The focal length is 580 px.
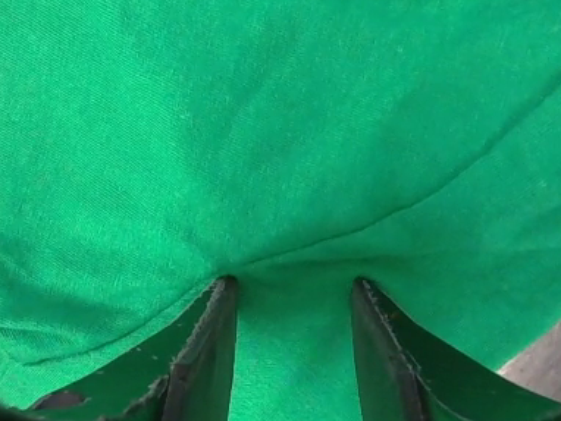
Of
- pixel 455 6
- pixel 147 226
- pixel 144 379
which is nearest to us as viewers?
pixel 144 379

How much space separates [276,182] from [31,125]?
0.201ft

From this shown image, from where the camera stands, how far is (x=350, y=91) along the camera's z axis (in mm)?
133

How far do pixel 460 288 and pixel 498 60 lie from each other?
56mm

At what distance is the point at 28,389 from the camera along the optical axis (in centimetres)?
16.1

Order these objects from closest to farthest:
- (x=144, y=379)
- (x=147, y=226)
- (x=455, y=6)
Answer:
(x=144, y=379) → (x=455, y=6) → (x=147, y=226)

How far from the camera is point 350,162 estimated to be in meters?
0.135

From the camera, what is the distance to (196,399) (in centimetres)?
9.1

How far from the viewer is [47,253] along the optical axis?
150 millimetres

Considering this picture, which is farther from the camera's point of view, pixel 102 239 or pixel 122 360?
pixel 102 239

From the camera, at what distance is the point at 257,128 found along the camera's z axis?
0.447 feet

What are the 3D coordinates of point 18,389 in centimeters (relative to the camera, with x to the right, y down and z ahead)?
(-7.3, 5.0, 16.2)

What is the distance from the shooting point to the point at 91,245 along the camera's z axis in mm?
149

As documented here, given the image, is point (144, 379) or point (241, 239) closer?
point (144, 379)

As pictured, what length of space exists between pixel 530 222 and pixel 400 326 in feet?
0.166

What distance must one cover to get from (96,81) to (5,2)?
0.086ft

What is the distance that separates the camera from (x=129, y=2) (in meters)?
0.129

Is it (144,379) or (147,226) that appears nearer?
(144,379)

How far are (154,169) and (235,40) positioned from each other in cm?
3.7

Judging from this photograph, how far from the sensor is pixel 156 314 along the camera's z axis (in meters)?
0.153

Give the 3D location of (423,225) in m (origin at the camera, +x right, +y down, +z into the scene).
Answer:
(0.034, 0.003, 0.135)

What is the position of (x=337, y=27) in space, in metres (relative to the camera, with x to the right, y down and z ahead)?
(0.013, -0.041, 0.129)

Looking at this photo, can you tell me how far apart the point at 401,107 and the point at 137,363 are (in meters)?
0.081
